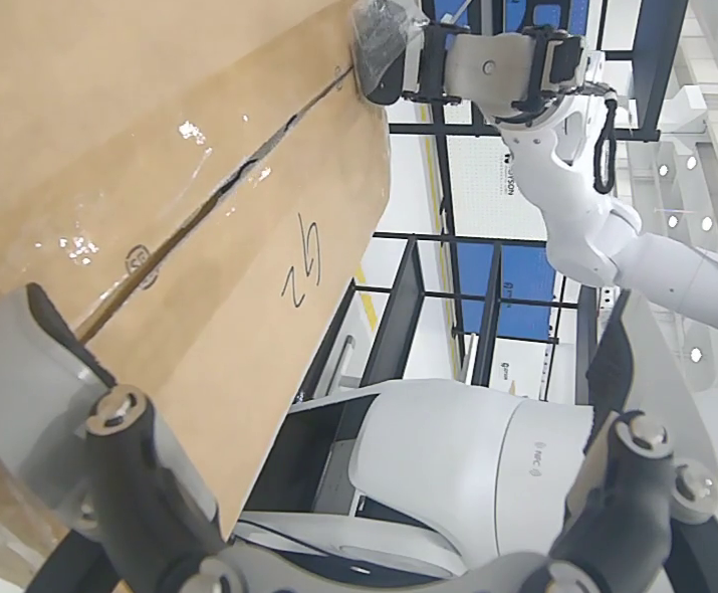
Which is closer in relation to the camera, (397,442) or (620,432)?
(620,432)

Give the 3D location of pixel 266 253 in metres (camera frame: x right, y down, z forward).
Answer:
(-0.041, -0.019, 0.215)

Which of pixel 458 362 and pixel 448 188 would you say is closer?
pixel 448 188

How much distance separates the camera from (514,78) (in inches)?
11.25

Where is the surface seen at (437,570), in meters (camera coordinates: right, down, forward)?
(0.090, 0.316, 0.556)

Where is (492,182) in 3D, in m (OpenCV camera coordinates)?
(0.975, -0.832, 3.435)

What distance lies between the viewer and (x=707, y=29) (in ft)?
14.52

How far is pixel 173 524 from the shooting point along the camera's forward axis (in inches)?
3.02

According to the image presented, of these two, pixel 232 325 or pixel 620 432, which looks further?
pixel 232 325

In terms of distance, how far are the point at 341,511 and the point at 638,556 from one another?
68.1 cm

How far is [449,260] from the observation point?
373.7 centimetres

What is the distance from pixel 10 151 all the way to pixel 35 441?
0.209 feet

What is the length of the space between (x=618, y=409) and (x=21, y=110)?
0.14 metres

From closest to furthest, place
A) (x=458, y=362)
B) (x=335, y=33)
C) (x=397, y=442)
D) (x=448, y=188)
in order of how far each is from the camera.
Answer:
(x=335, y=33) < (x=397, y=442) < (x=448, y=188) < (x=458, y=362)

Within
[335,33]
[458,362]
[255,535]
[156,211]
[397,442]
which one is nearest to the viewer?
[156,211]

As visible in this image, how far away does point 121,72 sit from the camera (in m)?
0.14

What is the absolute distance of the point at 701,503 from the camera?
0.245 feet

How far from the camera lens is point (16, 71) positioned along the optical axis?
4.20 inches

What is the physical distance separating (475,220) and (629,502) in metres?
3.81

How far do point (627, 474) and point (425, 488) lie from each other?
523mm

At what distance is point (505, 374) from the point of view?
3560 millimetres

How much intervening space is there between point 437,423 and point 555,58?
44.3 centimetres

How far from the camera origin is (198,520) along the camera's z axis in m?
0.08
